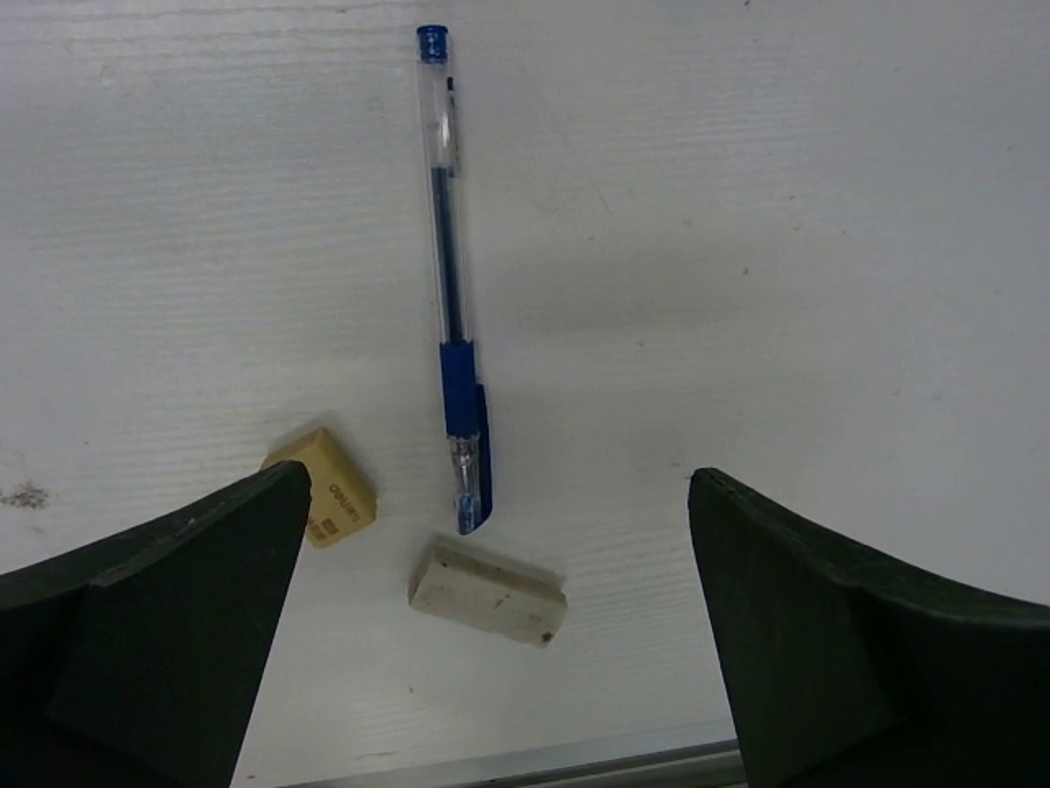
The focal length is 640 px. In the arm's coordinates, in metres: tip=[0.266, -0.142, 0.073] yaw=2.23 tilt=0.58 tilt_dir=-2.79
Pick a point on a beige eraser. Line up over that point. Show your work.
Beige eraser: at (345, 499)
Going straight down, the gripper lands at: (470, 407)
Gap right in the image ≈ -0.039 m
Gap up in the image ≈ -0.026 m
Image right, in the arm's axes = (cos(yaw), sin(yaw)) = (cos(2.23), sin(2.23)) = (-0.612, 0.790)
Image up, in the arm's axes = (-sin(yaw), cos(yaw)) = (-0.790, -0.612)
Move = gap right * image right + gap up * image up = -0.039 * (-0.612, 0.790) + (-0.026) * (-0.790, -0.612) = (0.044, -0.015) m
New position = tip + move = (0.266, -0.142) + (0.044, -0.015) = (0.310, -0.157) m
Length of the move = sqrt(0.044^2 + (-0.015)^2) = 0.046 m
Lined up to begin with (within 0.02 m)? 0.046 >= 0.02, so no
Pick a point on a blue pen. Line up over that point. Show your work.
Blue pen: at (465, 394)
Going straight down, the gripper lands at: (470, 407)
Gap right in the image ≈ -0.002 m
Gap up in the image ≈ 0.004 m
Image right, in the arm's axes = (cos(yaw), sin(yaw)) = (cos(2.23), sin(2.23)) = (-0.612, 0.790)
Image up, in the arm's axes = (-sin(yaw), cos(yaw)) = (-0.790, -0.612)
Move = gap right * image right + gap up * image up = -0.002 * (-0.612, 0.790) + 0.004 * (-0.790, -0.612) = (-0.002, -0.004) m
New position = tip + move = (0.266, -0.142) + (-0.002, -0.004) = (0.264, -0.146) m
Length of the move = sqrt((-0.002)^2 + (-0.004)^2) = 0.004 m
Lined up to begin with (within 0.02 m)? 0.004 < 0.02, so yes
